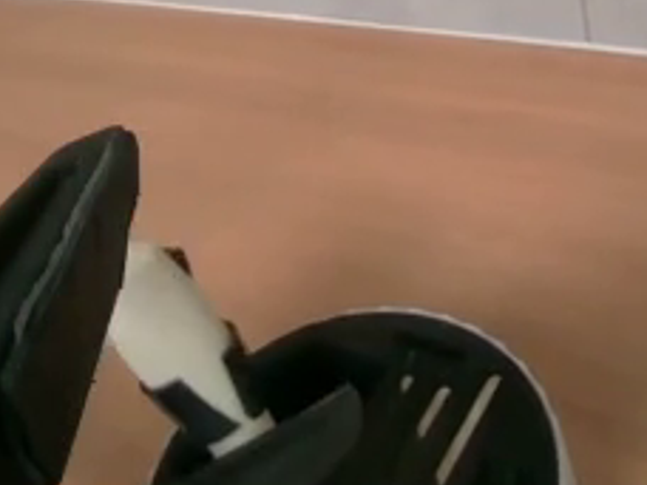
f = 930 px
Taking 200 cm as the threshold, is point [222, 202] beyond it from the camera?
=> no
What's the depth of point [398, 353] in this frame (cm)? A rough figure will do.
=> approx. 36 cm
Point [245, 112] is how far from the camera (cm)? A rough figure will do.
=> approx. 89 cm
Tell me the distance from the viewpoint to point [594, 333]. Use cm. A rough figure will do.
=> approx. 59 cm
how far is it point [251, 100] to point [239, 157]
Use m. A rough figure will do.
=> approx. 0.08 m
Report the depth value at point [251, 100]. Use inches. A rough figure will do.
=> approx. 35 in
